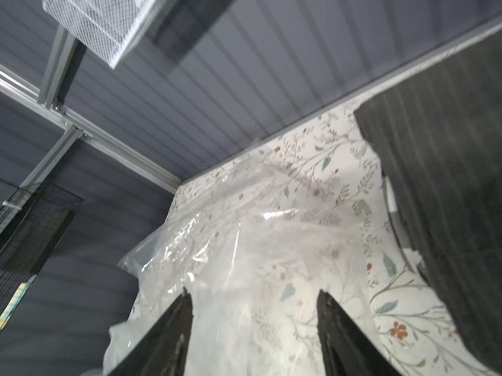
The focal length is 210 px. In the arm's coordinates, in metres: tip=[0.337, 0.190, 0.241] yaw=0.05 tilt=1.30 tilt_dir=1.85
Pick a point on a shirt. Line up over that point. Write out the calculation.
Shirt: pixel (485, 163)
Spot straight below the gripper: (395, 358)
Gap right in the picture ≈ 0.126 m
Gap up in the picture ≈ 0.085 m
Picture right, in the arm's axes = (cos(yaw), sin(yaw)) = (cos(0.05), sin(0.05)) = (0.999, 0.050)
Picture up, in the arm's axes = (-sin(yaw), cos(yaw)) = (-0.050, 0.999)
Move = gap right * picture right + gap up * picture up = 0.126 * (0.999, 0.050) + 0.085 * (-0.050, 0.999) = (0.122, 0.091) m
Goal = tip + move = (0.337, 0.190) + (0.122, 0.091) = (0.459, 0.281) m
Length of the move = sqrt(0.122^2 + 0.091^2) = 0.152 m
Lined up already (within 0.02 m)? 0.152 >= 0.02, so no
